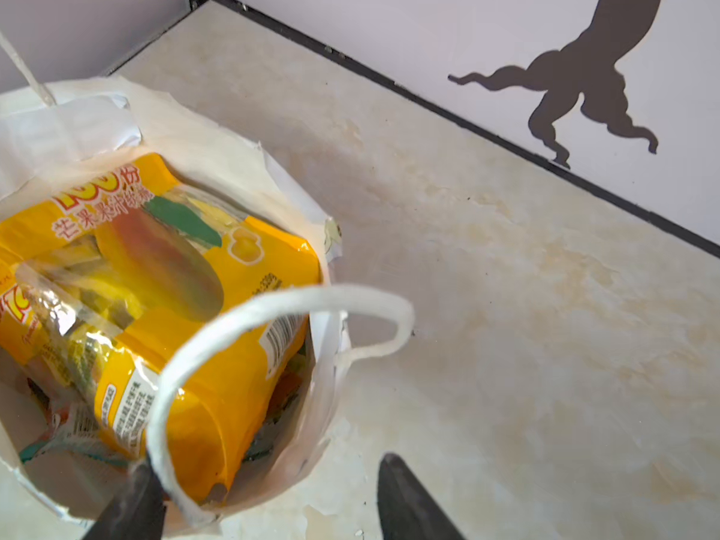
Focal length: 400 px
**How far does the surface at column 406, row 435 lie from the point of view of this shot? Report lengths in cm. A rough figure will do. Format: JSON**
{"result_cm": 41}

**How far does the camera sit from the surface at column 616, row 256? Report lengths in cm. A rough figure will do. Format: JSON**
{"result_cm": 55}

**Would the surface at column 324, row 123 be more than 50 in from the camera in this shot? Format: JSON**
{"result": false}

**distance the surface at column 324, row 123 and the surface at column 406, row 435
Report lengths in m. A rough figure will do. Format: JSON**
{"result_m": 0.38}

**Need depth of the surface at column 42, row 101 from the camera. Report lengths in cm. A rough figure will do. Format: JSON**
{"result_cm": 19}

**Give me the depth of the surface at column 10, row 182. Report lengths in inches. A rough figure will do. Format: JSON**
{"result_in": 8}

